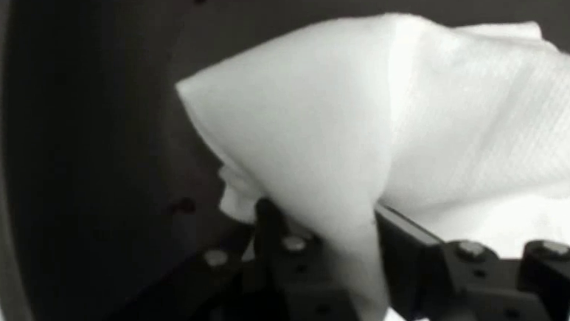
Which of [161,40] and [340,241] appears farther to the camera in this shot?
[161,40]

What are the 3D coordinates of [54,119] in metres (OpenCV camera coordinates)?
(-0.063, -0.011, 0.142)

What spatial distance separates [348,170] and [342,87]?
2.3 cm

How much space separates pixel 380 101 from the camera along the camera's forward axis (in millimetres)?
156

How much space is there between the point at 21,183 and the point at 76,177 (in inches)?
0.89

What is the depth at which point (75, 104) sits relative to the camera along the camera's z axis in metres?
0.151

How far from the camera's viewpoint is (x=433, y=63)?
0.164m

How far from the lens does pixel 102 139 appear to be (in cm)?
16.3

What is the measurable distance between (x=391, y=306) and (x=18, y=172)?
3.88 inches

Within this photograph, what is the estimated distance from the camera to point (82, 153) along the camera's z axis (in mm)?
156

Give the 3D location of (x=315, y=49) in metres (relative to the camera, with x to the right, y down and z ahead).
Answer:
(0.008, -0.031, 0.155)

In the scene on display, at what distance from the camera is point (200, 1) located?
0.580 ft

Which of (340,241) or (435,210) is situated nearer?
(340,241)

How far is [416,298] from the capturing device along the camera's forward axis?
0.373 feet

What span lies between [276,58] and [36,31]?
65mm

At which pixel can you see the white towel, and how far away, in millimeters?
(307, 96), 153 millimeters

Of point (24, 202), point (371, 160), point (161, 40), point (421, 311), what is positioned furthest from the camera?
point (161, 40)

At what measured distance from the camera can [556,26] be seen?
0.202 metres
